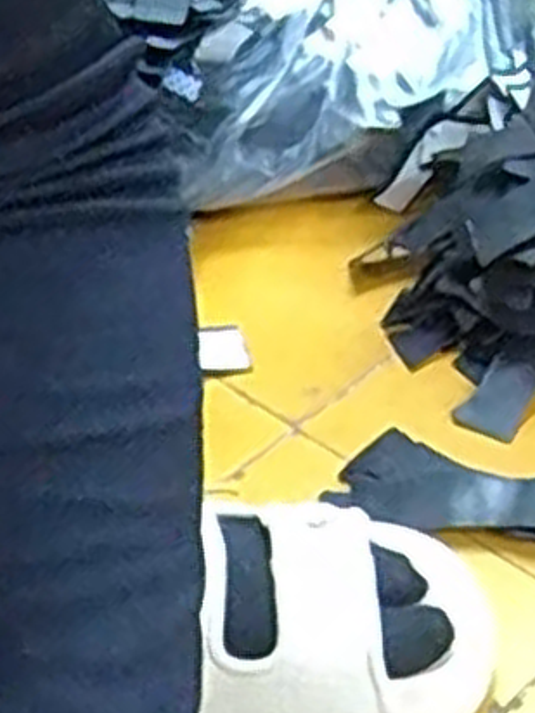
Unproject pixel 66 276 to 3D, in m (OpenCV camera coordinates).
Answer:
(-0.052, -0.020, 0.328)

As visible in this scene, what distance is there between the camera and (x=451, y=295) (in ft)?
2.143

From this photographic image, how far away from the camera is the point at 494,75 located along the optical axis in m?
0.713

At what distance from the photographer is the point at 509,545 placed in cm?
54.7

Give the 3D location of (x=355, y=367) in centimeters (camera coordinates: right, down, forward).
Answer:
(5.0, 0.7, 67.8)

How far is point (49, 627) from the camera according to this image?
314 millimetres

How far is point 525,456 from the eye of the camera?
1.964ft

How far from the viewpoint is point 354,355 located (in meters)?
0.688

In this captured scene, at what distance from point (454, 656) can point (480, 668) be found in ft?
0.038

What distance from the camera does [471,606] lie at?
48.7 centimetres

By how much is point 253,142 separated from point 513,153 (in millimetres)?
188

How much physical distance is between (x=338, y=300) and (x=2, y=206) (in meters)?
0.424

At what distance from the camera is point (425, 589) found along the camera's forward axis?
49.6cm

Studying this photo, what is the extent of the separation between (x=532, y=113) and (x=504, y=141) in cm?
2.3

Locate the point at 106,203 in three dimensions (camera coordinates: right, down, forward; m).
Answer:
(-0.041, -0.040, 0.331)

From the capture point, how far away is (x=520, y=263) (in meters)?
0.602
